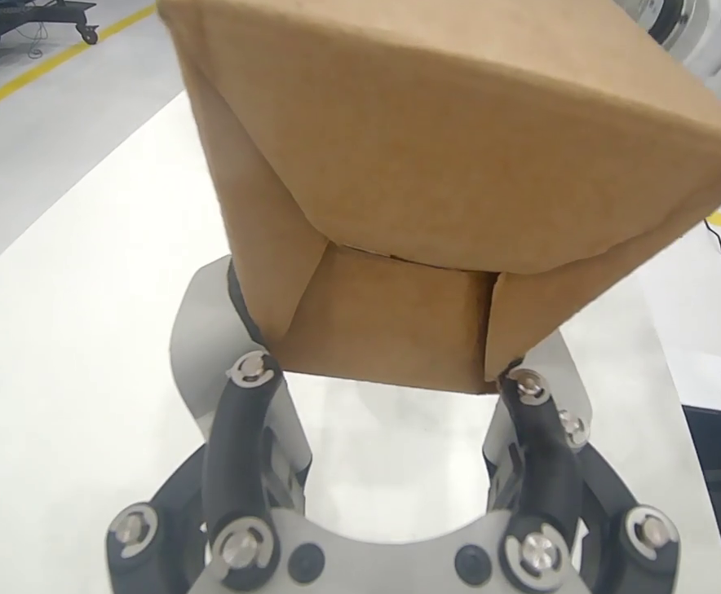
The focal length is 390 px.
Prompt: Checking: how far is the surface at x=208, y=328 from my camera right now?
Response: Around 9.9 centimeters

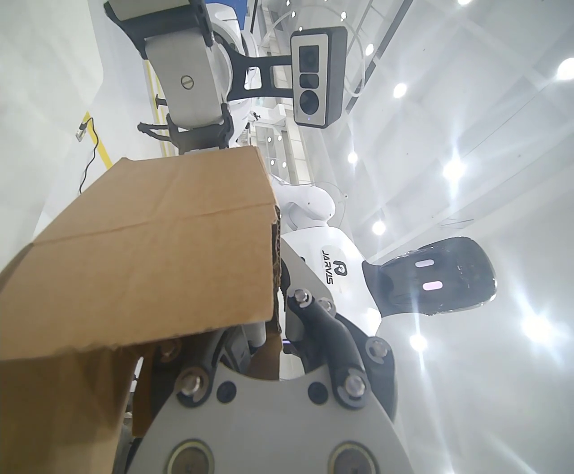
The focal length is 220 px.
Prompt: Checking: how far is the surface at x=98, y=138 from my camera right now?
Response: Around 153.0 centimeters

